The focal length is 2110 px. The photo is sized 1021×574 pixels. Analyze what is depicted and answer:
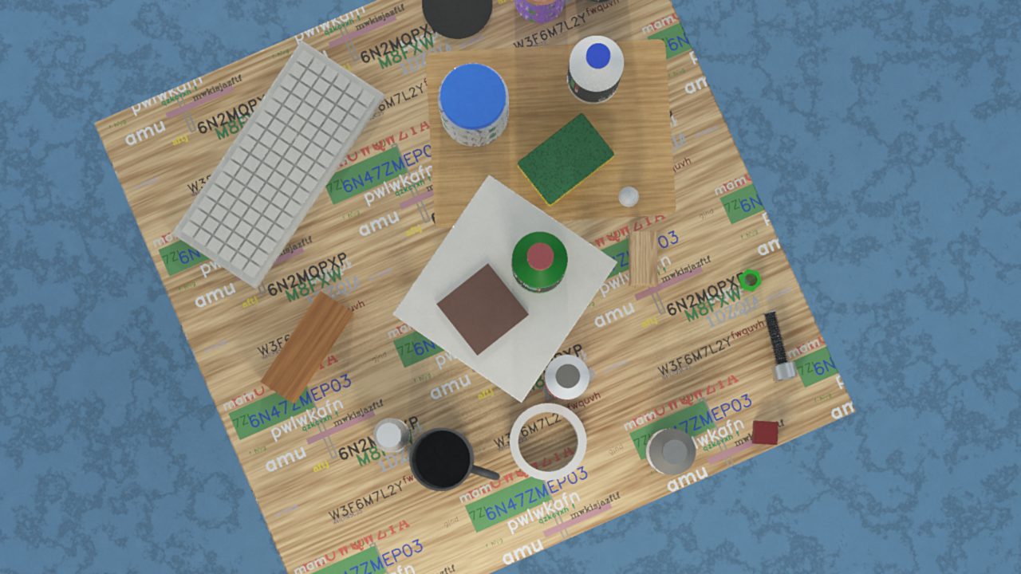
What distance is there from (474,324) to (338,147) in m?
0.351

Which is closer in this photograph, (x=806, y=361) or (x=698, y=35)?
(x=806, y=361)

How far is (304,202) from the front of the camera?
2713 mm

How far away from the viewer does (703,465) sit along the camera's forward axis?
2.705 metres

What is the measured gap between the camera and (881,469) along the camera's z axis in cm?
330.3

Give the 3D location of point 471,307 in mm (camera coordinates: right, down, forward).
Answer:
(-46, 24, 2516)

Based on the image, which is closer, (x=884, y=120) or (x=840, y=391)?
(x=840, y=391)

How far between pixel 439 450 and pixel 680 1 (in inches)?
39.38

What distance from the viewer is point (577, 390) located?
2.615 m

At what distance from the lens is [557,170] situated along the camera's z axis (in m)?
2.702

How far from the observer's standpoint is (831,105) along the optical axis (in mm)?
3345

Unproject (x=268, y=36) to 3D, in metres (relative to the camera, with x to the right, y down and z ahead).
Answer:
(-0.385, -0.399, 3.354)

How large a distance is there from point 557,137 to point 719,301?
0.975ft

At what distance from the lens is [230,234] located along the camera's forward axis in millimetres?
2713

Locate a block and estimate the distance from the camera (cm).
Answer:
(307, 347), 267.2 cm

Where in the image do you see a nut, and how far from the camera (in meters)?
[756, 277], 2.709 meters

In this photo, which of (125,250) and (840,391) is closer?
(840,391)

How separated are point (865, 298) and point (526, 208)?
38.06 inches

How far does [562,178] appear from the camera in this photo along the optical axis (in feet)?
8.861
